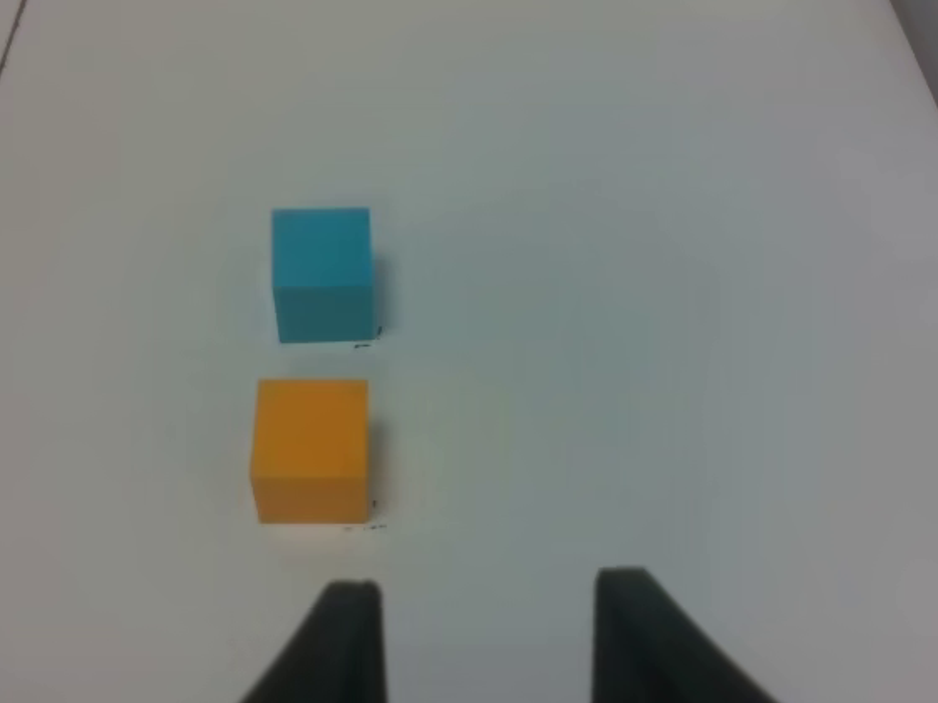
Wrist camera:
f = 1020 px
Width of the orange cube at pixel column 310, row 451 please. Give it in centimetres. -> 4.1 centimetres
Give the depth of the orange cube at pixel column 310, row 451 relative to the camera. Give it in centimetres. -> 36.1 centimetres
